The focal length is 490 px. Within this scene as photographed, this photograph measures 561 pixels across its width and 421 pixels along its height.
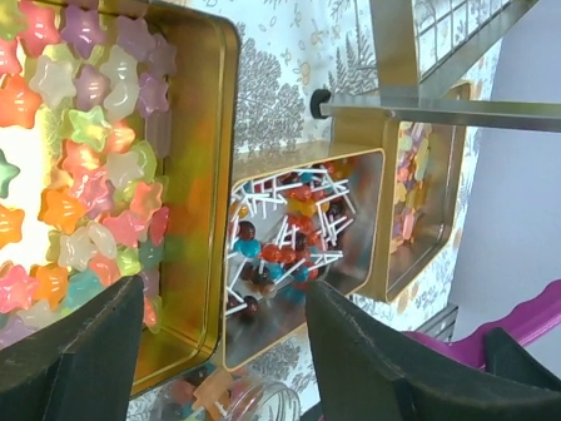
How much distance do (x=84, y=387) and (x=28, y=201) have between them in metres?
0.144

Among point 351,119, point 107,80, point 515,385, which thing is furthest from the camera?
point 351,119

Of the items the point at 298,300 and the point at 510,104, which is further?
the point at 298,300

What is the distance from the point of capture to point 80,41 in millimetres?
208

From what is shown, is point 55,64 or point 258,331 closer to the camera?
point 55,64

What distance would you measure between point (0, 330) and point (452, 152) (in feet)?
1.583

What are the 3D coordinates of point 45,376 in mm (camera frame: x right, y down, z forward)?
(-36, 26, 71)

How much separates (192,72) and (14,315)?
0.468ft

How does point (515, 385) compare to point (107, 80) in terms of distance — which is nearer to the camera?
point (515, 385)

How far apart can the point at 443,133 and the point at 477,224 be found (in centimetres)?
38.5

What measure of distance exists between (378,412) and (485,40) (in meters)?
0.497

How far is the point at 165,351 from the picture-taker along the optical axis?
258 millimetres

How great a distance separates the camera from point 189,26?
0.776 feet

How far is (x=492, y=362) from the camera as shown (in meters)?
0.311

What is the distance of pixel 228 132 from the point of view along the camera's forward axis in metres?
0.236

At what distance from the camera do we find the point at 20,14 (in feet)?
0.595

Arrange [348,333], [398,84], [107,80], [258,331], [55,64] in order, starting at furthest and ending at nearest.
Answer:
[398,84] → [258,331] → [107,80] → [55,64] → [348,333]

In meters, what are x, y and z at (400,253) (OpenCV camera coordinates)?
(0.131, 0.048, 0.559)

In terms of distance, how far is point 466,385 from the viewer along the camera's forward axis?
0.241 feet

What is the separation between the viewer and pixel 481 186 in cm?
87.2

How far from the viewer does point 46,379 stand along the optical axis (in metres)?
0.071

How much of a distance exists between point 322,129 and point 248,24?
0.124 metres

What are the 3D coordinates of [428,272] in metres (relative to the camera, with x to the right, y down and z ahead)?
(0.216, 0.092, 0.743)
